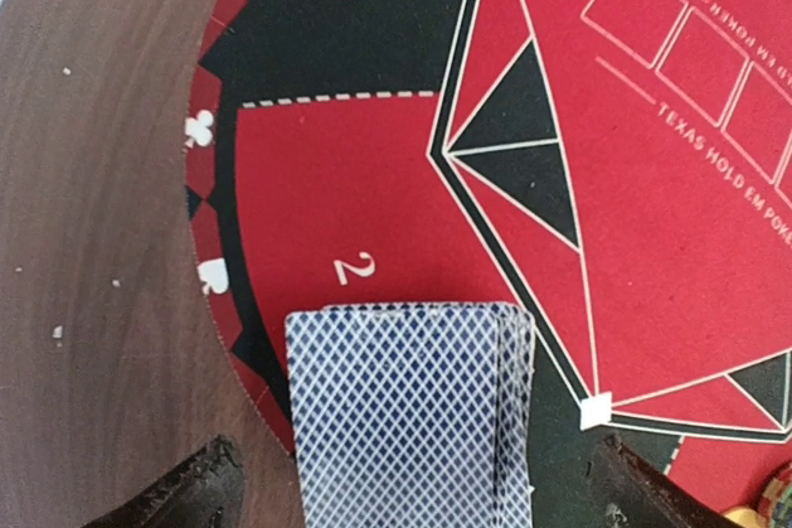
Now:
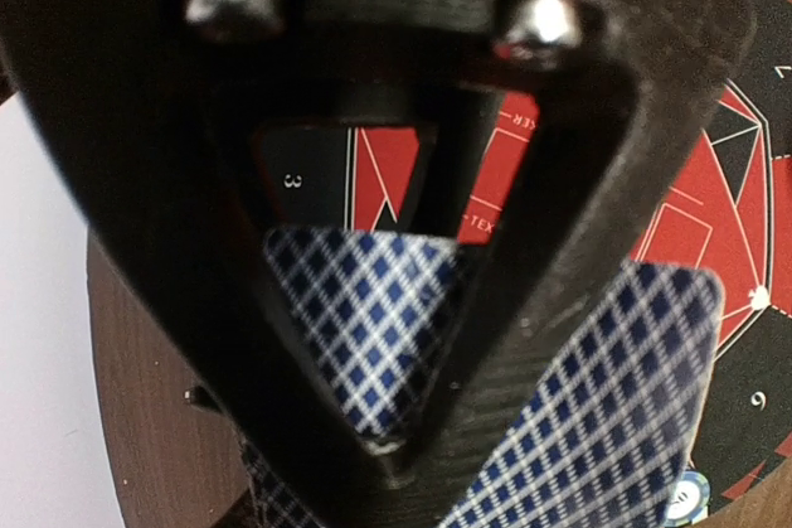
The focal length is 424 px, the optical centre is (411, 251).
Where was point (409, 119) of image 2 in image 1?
moved
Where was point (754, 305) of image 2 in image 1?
out of view
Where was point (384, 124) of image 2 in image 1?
moved
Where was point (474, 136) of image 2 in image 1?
moved
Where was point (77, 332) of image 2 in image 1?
out of view
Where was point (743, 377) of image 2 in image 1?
out of view
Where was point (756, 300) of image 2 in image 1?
out of view
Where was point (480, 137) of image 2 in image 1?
moved
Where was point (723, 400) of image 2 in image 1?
out of view
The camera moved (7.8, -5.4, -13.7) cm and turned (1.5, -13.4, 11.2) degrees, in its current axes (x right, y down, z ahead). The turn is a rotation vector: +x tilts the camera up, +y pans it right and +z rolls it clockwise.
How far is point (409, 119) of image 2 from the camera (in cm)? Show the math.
Same point in image 1: it moved, so can't triangulate
Depth ~ 8.5 cm
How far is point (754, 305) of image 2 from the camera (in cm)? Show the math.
Same point in image 1: out of view, so can't triangulate
Depth ~ 20.0 cm
